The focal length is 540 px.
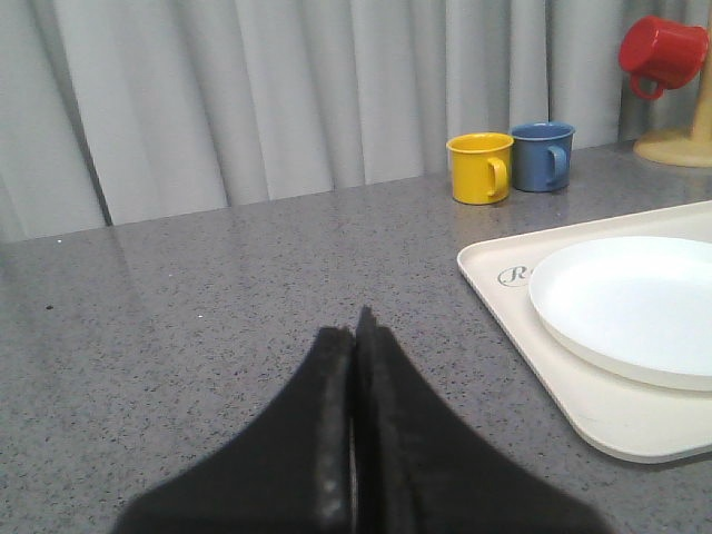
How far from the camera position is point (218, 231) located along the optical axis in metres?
0.673

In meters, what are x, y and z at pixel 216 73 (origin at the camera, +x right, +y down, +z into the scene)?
(-0.178, -0.213, 0.694)

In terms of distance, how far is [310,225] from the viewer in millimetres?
656

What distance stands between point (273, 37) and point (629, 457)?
57.8cm

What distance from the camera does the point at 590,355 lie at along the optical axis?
355mm

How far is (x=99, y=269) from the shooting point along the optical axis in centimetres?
61.1

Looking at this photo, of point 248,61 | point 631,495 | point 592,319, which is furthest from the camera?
point 248,61

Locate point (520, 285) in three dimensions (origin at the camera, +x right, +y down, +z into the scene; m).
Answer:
(0.139, 0.037, 0.467)

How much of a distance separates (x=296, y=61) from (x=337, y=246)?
0.255 metres

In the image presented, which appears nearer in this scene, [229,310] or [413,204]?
[229,310]

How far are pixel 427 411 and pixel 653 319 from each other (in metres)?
0.374

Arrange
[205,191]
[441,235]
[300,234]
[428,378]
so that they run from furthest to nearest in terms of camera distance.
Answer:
[205,191]
[300,234]
[441,235]
[428,378]

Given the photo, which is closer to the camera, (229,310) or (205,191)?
(229,310)

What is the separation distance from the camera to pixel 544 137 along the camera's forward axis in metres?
0.669

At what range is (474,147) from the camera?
26.47 inches

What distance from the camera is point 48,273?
2.030 feet

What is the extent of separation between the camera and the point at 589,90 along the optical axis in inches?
29.79

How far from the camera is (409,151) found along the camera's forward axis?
0.758 m

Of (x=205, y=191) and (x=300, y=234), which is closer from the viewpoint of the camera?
(x=300, y=234)

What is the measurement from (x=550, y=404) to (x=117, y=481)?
0.266 metres

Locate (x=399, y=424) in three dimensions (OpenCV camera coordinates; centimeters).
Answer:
(0.6, 2.6, 7.9)

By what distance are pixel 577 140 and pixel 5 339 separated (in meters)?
0.734

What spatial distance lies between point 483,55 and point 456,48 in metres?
0.038
